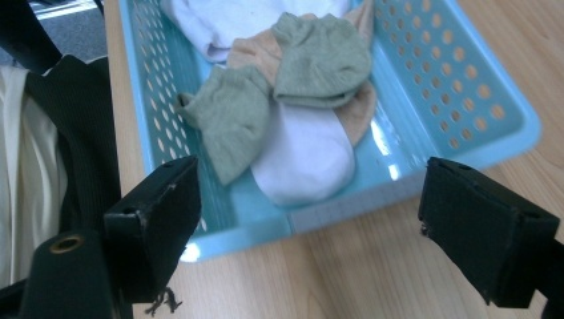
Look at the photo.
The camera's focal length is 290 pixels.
Is it more than 10 cm from the camera to the peach sock at pixel (x=362, y=106)? Answer yes or no. If it isn't there, say 'missing'. -> yes
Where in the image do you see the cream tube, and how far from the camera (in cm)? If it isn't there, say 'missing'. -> missing
Depth comparison between the spot at pixel (x=108, y=150) and the light blue perforated basket at pixel (x=464, y=80): which is farther? Answer in a sentence. If it isn't there, say 'missing'. -> Between the spot at pixel (x=108, y=150) and the light blue perforated basket at pixel (x=464, y=80), the object deeper in the scene is the spot at pixel (x=108, y=150).
How far off is the can at pixel (x=521, y=145) from whoever took this picture? Answer in a sentence. If it isn't there, say 'missing'. -> missing
